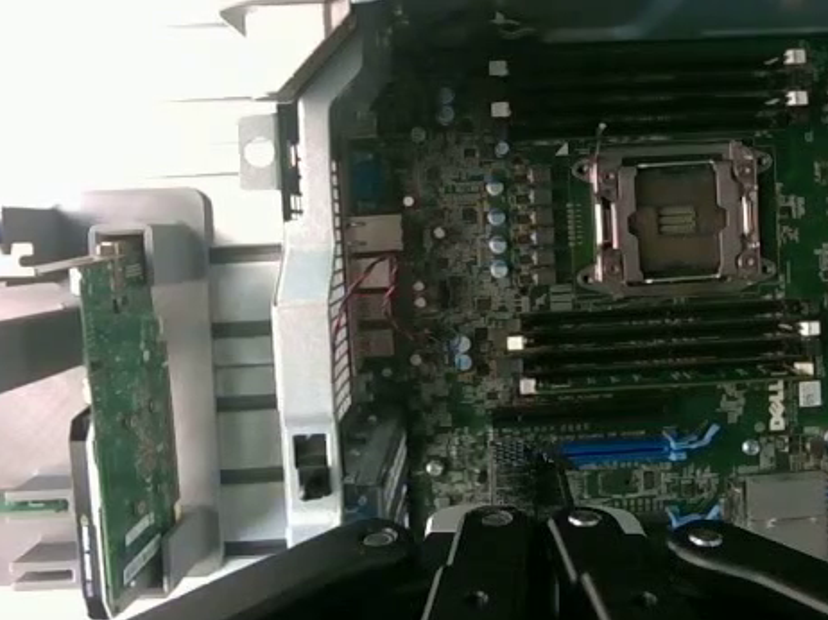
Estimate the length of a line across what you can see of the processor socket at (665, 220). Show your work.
True size ≈ 8.3 cm
Opposite edges: (596, 224), (757, 216)
Size in the image = √((757 − 596)² + (224 − 216)²) = 161 px
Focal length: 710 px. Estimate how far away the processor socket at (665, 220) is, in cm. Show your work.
Distance = focal length × true size ÷ size in the image = 710 × 8.3 ÷ 161 = 36.6 cm
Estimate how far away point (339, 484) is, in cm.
21.2
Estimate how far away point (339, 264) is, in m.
0.225
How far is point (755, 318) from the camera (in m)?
0.362
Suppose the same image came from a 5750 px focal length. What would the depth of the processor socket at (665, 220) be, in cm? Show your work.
Distance = focal length × true size ÷ size in the image = 5750 × 8.3 ÷ 161 = 296.4 cm
